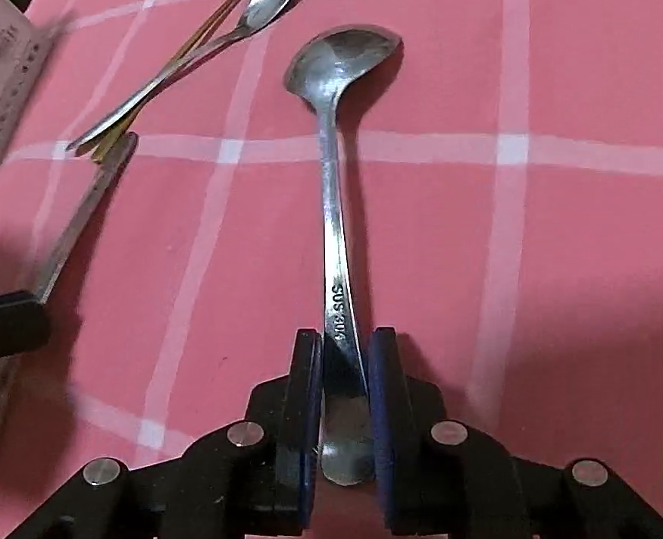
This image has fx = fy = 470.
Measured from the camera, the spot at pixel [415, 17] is 6.0 in away.
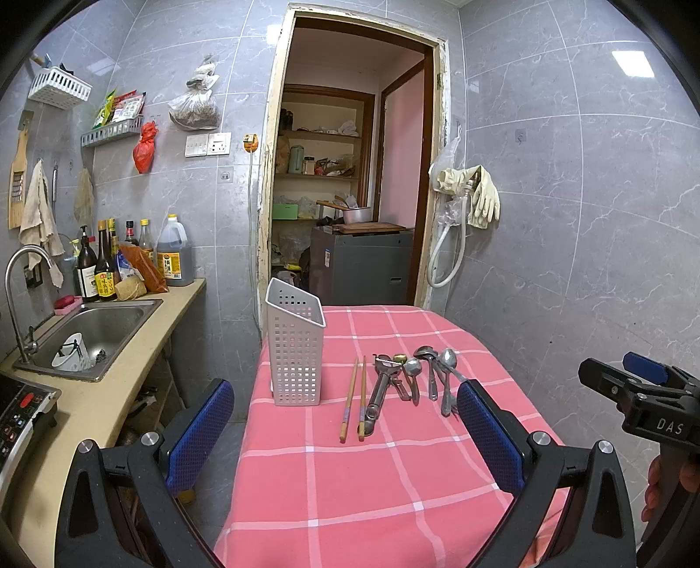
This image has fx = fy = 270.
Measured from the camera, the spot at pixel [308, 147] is 80.0 in away.
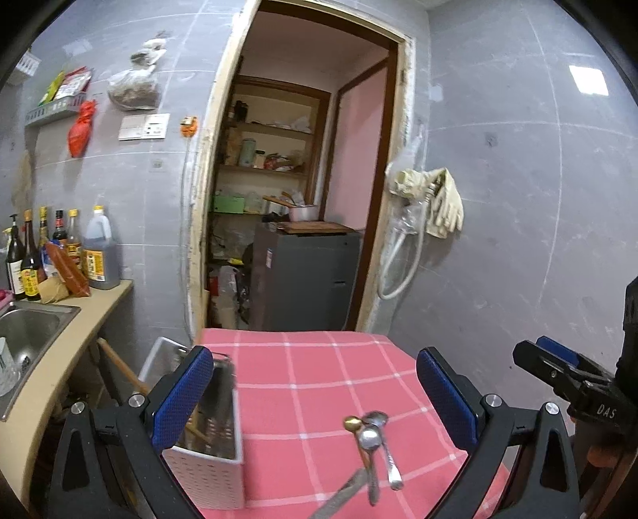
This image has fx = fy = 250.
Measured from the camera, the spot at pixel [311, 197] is 79.3 in away.
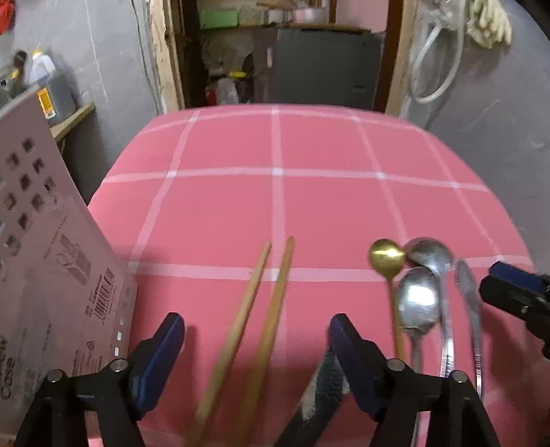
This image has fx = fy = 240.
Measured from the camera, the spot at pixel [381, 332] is 4.9 in away.
